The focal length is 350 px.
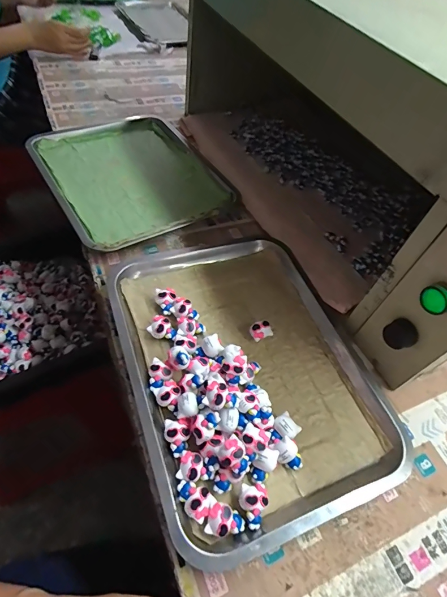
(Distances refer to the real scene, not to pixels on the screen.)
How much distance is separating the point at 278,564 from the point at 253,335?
0.223m

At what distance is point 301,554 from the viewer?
0.319 metres

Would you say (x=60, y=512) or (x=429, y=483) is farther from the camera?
(x=60, y=512)

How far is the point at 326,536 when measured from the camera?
1.081 ft

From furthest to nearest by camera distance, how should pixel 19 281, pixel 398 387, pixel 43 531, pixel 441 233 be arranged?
pixel 43 531 > pixel 19 281 > pixel 398 387 > pixel 441 233

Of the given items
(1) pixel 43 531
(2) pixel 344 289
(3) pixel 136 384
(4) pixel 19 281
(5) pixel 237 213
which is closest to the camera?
(3) pixel 136 384

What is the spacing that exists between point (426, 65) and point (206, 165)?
39.5 cm

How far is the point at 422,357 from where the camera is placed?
371 mm

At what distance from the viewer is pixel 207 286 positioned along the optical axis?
1.564 ft

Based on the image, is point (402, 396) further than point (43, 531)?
No

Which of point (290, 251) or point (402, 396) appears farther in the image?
point (290, 251)

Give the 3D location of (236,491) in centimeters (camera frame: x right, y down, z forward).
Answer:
(1.2, 18.2, 33.3)

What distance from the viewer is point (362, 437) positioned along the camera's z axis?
1.255ft

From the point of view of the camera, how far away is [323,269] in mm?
502

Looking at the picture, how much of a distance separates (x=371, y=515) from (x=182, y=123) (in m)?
0.720

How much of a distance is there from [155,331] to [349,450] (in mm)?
247

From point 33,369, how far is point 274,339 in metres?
0.375

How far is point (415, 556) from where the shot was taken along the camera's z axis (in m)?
0.331

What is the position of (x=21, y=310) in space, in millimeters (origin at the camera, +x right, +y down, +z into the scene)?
(-333, 19, 583)

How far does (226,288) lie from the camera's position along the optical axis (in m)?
0.479

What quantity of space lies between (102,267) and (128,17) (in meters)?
0.926

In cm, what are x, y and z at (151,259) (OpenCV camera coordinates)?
(-9.7, -5.2, 47.3)

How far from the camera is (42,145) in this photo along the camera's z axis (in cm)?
62.1
